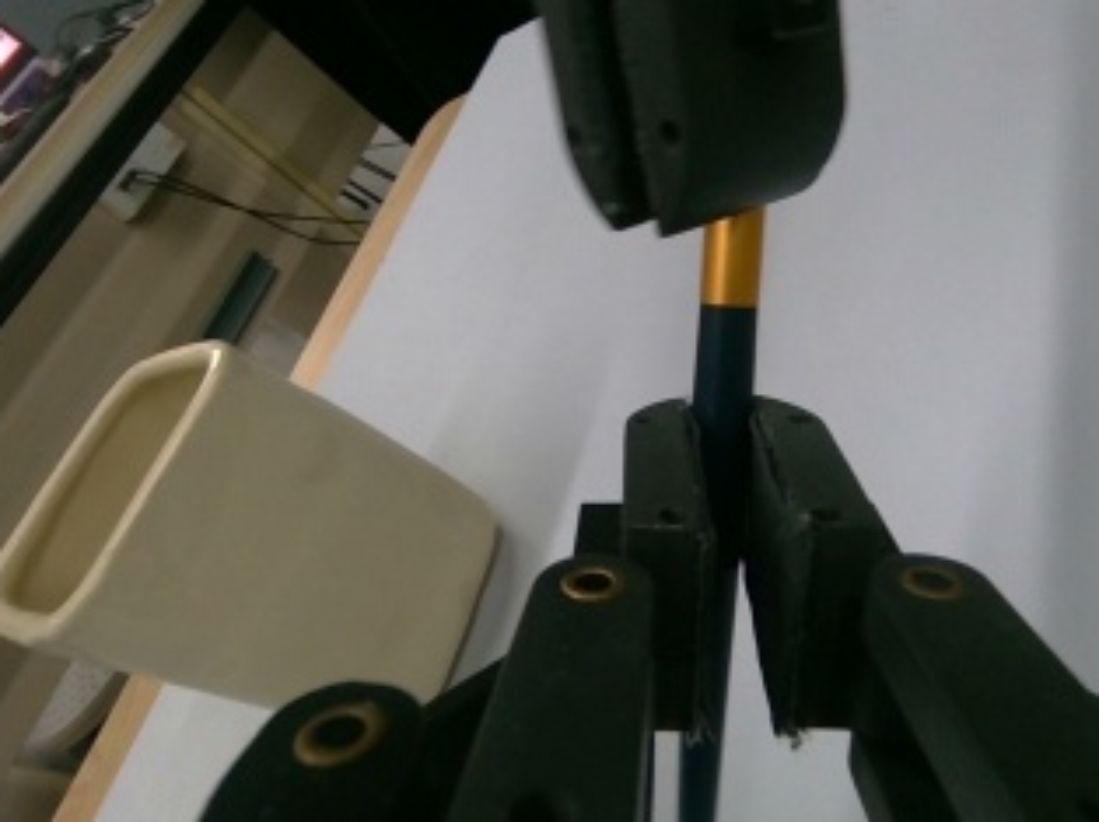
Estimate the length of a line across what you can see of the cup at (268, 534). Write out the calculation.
Actual size ~ 7.7 cm
Edge pixels: (183, 684), (339, 411)
Apparent size = sqrt((339 - 183)**2 + (684 - 411)**2) = 314 px
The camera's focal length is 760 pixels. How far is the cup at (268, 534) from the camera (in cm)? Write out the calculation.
Distance = focal length * actual size / apparent size = 760 * 7.7 / 314 = 18.6 cm
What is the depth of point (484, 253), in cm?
37.6
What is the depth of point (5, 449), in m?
1.128
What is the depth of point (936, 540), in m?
0.172
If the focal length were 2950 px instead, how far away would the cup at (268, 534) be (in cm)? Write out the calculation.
Distance = focal length * actual size / apparent size = 2950 * 7.7 / 314 = 72.3 cm
